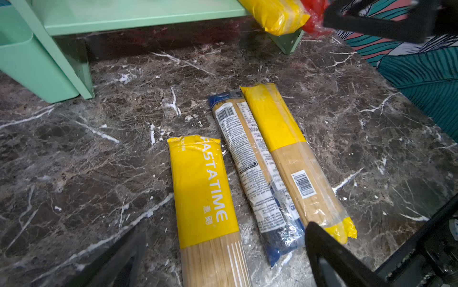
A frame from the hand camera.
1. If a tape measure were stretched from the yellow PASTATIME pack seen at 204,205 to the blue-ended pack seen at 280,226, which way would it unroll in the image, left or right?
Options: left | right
right
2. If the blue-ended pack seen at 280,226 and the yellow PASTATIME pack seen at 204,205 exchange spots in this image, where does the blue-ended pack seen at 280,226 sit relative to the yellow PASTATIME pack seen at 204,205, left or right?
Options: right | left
left
